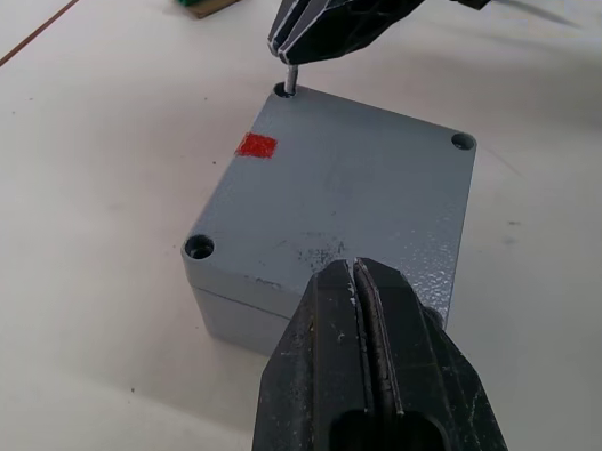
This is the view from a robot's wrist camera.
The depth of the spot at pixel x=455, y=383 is 0.061 m.
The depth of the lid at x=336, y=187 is 0.130 m.
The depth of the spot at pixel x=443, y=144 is 0.142 m.
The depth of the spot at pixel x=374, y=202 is 0.127 m.
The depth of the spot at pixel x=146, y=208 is 0.190 m.
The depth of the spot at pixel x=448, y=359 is 0.064 m.
